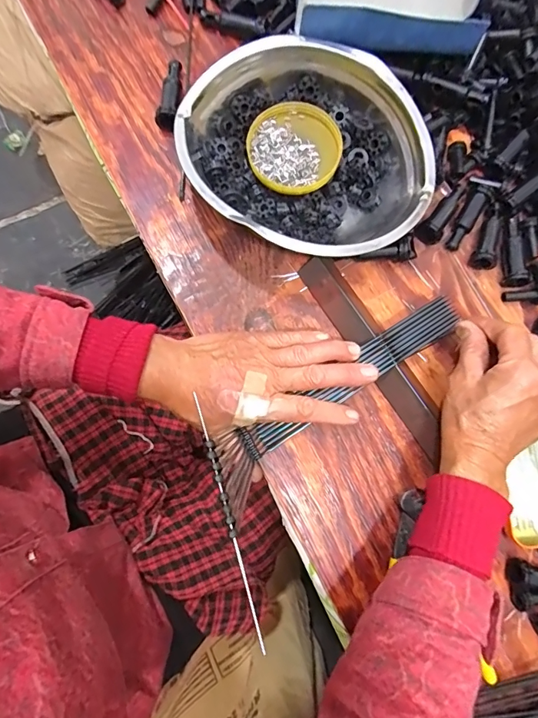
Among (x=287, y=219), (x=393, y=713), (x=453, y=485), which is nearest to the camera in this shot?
(x=393, y=713)

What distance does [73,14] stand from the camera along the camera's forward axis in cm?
43.4

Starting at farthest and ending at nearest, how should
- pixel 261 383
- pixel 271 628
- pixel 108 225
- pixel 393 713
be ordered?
pixel 108 225, pixel 271 628, pixel 261 383, pixel 393 713

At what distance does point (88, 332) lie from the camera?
327mm

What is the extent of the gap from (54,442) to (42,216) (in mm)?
920

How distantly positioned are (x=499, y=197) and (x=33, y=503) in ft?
1.77

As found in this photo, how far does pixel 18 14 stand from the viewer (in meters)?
0.72

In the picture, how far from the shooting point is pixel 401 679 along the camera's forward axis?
0.868ft

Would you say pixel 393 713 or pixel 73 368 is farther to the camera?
pixel 73 368

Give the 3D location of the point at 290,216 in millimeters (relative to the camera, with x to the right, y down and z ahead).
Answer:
(19, -130, 393)

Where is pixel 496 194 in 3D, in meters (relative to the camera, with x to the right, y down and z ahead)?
(0.222, -0.161, 0.420)

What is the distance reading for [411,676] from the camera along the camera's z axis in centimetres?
26.4

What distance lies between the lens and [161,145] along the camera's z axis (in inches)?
16.27

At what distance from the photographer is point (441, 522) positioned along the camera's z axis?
30.6 cm

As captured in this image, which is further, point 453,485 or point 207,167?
point 207,167

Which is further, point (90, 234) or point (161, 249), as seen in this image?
point (90, 234)

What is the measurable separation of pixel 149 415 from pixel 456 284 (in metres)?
0.40

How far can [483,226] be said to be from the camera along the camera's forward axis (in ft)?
1.39

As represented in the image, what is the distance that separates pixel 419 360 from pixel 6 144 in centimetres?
136.0

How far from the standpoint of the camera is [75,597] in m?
0.30

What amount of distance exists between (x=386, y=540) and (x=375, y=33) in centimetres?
44.1

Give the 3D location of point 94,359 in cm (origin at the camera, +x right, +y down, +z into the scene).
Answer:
(-12.9, 0.0, 31.8)

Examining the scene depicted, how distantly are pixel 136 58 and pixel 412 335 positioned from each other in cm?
38.1
